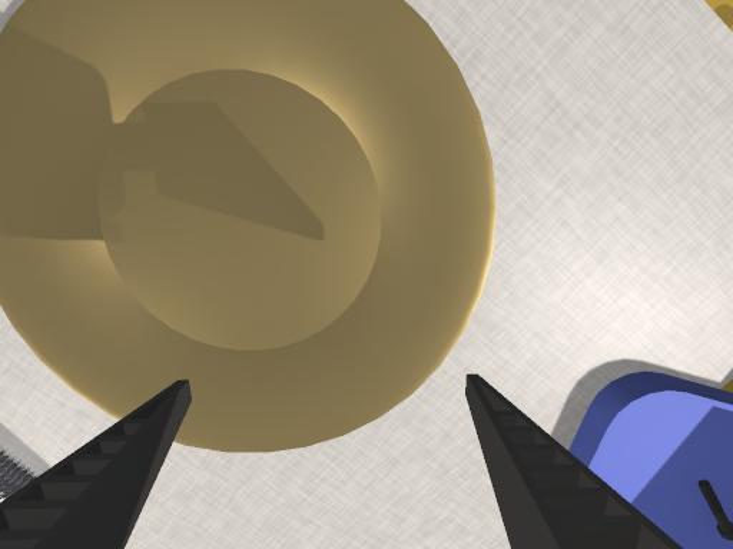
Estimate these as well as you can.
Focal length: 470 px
How far apart, point to point, are the tray @ 663,451 and the plate @ 241,208 (millimeters)? -> Somewhere around 218 millimetres.
How far apart, point to point, are the spot at pixel 108,422 and the bolt @ 716,509 (millimeters)? -> Somewhere around 284 millimetres.
How far apart, point to point, are the spot at pixel 166,366 and the spot at pixel 654,16 (millimeters)? -> Somewhere around 233 millimetres.
How far apart, point to point, are the spot at pixel 441,443 and the spot at pixel 503,385 (millimeters)? -> Somewhere around 40 millimetres.
